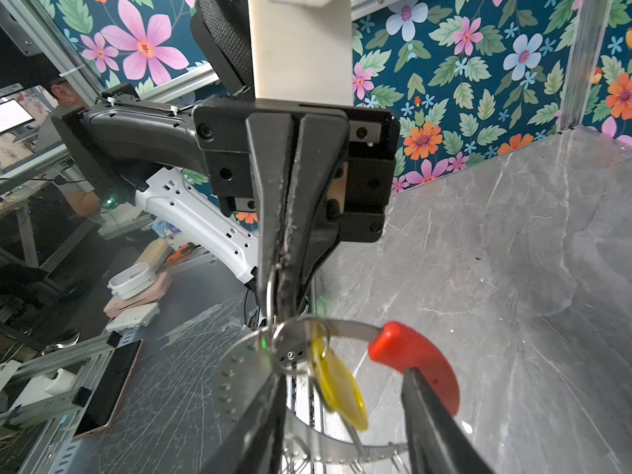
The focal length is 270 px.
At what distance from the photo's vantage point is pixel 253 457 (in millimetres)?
67

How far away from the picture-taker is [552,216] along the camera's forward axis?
45.5cm

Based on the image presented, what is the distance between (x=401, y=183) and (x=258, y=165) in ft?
2.326

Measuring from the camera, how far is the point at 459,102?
61.8cm

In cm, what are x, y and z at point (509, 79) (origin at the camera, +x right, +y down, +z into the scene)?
(46.9, -35.6, 58.7)

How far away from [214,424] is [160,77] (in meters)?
0.624

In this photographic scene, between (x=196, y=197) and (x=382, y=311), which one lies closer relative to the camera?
(x=196, y=197)

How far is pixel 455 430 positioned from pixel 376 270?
0.486 m

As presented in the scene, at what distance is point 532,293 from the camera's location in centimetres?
38.5

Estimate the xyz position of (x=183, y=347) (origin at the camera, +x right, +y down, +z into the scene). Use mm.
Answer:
(-274, 217, 602)

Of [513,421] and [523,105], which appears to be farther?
[523,105]

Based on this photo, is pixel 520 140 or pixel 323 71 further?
pixel 520 140

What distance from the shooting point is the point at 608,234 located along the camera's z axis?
0.393 metres

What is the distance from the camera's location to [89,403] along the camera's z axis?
593mm

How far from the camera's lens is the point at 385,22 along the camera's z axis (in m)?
0.524

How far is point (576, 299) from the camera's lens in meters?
0.353

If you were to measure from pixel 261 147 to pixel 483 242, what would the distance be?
1.667 ft
